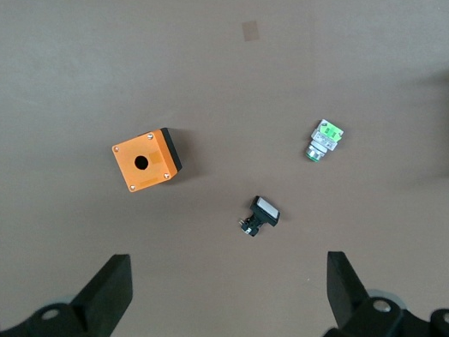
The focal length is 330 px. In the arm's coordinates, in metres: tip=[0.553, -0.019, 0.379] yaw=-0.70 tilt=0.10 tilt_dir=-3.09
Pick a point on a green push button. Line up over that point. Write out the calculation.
Green push button: at (325, 141)
Spot straight below the gripper: (263, 135)
Error right in the picture ≈ 0.097 m
Error up in the picture ≈ -0.005 m
Picture right, in the arm's axes = (cos(yaw), sin(yaw)) = (cos(-0.70), sin(-0.70)) = (0.765, -0.644)
Picture up, in the arm's axes = (-sin(yaw), cos(yaw)) = (0.644, 0.765)
Move = error right * picture right + error up * picture up = 0.097 * (0.765, -0.644) + (-0.005) * (0.644, 0.765) = (0.071, -0.066) m
Target = tip + move = (0.553, -0.019) + (0.071, -0.066) = (0.624, -0.085) m
Length of the move = sqrt(0.071^2 + (-0.066)^2) = 0.097 m
Lined up already (within 0.02 m)? 0.097 >= 0.02, so no
